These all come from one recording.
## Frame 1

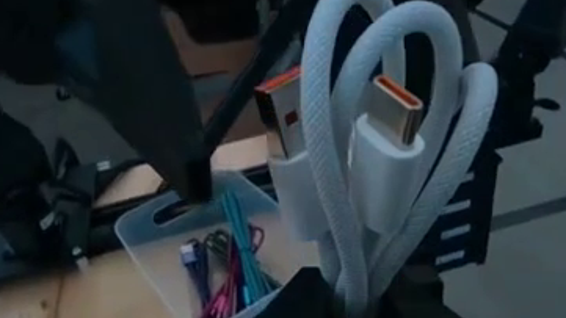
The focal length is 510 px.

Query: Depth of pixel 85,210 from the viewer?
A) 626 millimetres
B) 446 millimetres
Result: A
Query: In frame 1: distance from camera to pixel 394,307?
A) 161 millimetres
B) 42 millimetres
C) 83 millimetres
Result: C
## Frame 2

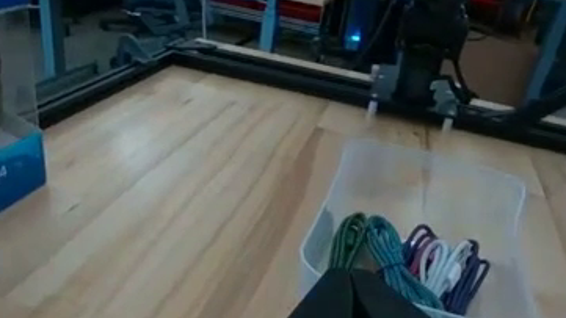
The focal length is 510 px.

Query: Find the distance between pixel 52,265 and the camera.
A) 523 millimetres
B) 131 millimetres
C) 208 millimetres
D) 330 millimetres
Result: D
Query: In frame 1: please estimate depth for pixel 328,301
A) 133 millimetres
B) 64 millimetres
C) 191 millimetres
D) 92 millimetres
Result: D
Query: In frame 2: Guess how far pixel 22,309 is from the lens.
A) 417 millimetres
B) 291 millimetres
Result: B
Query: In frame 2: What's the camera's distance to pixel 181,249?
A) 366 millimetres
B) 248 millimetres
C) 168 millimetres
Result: A
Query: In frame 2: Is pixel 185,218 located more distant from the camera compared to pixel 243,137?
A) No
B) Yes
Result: A
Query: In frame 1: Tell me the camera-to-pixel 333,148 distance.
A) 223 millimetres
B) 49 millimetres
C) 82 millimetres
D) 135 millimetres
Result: C
